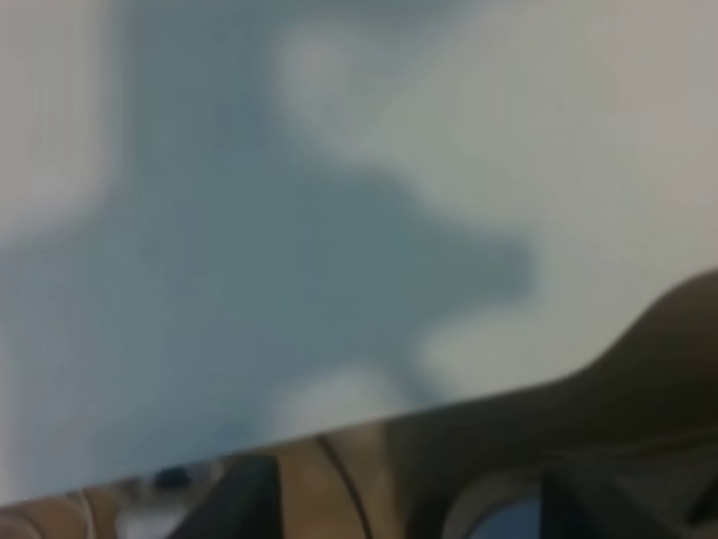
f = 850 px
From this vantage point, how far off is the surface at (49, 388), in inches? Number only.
12.1

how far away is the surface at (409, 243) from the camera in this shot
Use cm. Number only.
30.5

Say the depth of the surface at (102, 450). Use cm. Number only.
30.7

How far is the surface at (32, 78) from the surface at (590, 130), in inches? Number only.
7.9

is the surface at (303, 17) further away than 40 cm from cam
No.

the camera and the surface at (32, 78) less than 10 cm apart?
No.

